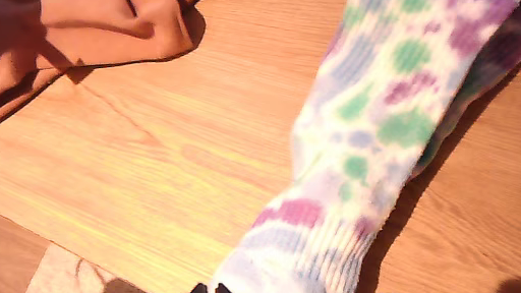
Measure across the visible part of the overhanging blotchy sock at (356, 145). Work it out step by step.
True size ~ 6.9 cm
Edges: (299, 115), (410, 173)
Apparent size = sqrt((410 - 299)**2 + (173 - 115)**2) = 125 px
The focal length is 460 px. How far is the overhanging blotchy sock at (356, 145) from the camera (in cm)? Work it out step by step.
Distance = focal length * true size / apparent size = 460 * 6.9 / 125 = 25.4 cm
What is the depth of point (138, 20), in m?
0.320
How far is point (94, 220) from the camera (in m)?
0.332
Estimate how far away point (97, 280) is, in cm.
115.8
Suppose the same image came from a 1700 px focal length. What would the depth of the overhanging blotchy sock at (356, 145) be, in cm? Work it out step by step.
Distance = focal length * true size / apparent size = 1700 * 6.9 / 125 = 93.8 cm
